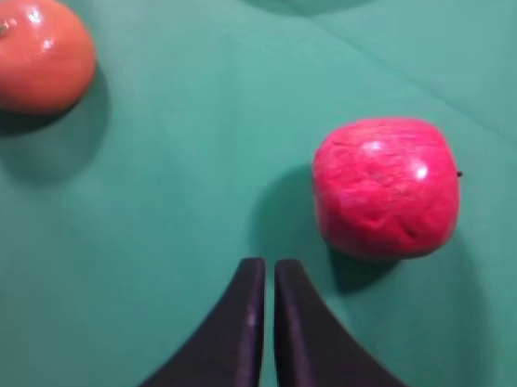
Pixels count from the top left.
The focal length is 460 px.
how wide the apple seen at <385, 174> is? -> Approx. 67 mm
